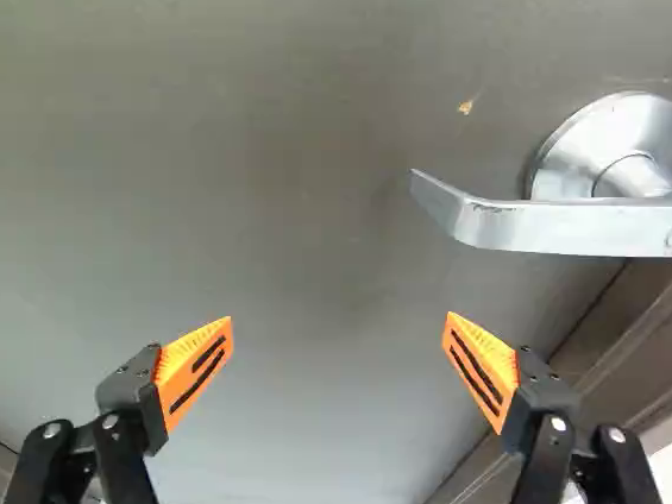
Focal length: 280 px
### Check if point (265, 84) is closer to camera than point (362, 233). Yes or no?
Yes.

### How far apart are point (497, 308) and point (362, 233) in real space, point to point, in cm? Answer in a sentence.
In the real scene, point (497, 308) and point (362, 233) are separated by 14.5 centimeters, point to point.

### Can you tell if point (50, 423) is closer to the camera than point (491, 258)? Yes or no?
Yes.

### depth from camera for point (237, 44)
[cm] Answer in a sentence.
By my estimate, point (237, 44) is 14.6 centimeters from the camera.

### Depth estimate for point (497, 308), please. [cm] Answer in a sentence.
Measured from the camera, point (497, 308) is 25.2 centimeters away.

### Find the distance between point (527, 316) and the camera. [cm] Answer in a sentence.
The depth of point (527, 316) is 25.7 centimeters.

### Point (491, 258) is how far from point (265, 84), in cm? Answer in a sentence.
A straight line from point (265, 84) to point (491, 258) would be 19.6 centimeters long.

